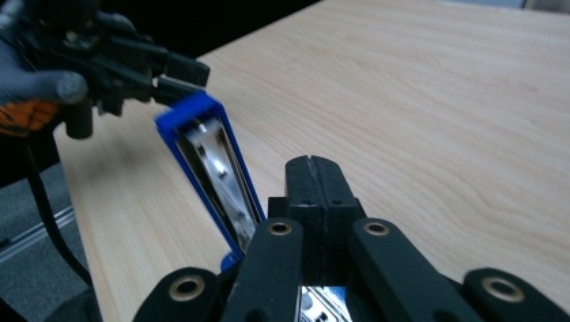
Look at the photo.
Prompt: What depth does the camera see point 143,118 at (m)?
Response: Roughly 0.381 m.

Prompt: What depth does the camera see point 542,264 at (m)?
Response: Roughly 0.174 m.

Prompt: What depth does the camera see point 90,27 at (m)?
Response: Roughly 0.238 m.

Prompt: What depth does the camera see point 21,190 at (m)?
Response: Roughly 1.389 m.

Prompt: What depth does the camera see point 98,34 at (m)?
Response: Roughly 0.244 m.

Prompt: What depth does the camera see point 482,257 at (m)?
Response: Roughly 0.183 m.

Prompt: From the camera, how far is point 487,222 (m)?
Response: The camera is 0.199 m from point 487,222.

